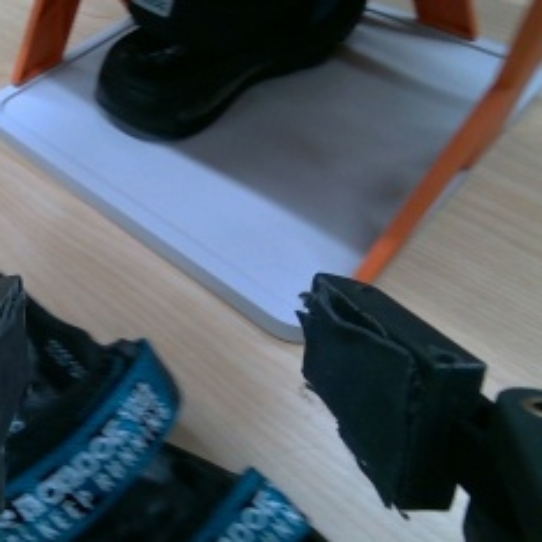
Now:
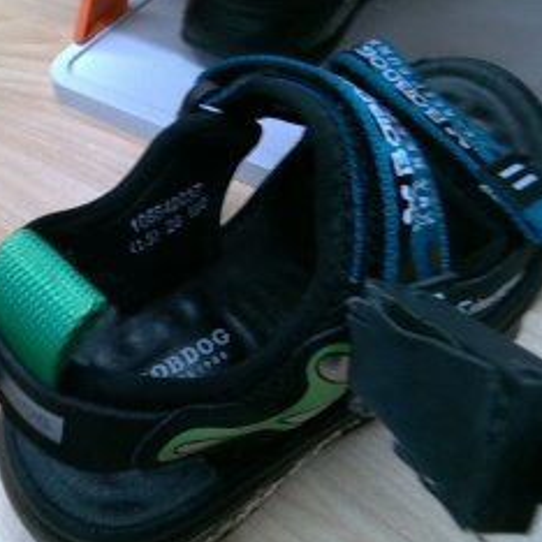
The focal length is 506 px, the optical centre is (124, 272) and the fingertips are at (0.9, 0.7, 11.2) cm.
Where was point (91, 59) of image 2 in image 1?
[22, 100]
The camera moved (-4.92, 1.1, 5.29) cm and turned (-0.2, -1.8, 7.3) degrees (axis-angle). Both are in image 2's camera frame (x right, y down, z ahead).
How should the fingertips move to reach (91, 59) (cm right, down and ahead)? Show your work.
Match in image 1: (22, 100)
Lens distortion: small
With the camera's turn undone = (22, 100) rotated by (0.2, 1.8, -7.3) degrees = (17, 112)
Parallax in x = 17 − 91 = -74 px
Pixels from centre = 17 − 124 = -107 px
Depth = (focal length × move right − pixels from centre × move ahead) / parallax = (506 × (-4.92) − (-107) × 5.29) / (-74) = (-2489.52 − (-566.03)) / (-74) = -1923.49 / (-74) = 26.0 cm
Right of the camera = (x − centre x) × depth / focal length = (91 − 124) × 26.0 / 506 = -1.7 cm
Down from the camera = (y − centre y) × depth / focal length = (59 − 272) × 26.0 / 506 = -10.9 cm
Offset = (right, down, depth) − fingertips = (-1.7, -10.9, 26.0) − (0.9, 0.7, 11.2) = (-2.6, -11.6, 14.8) cm
If I closed now, would that point be between the fingertips? no
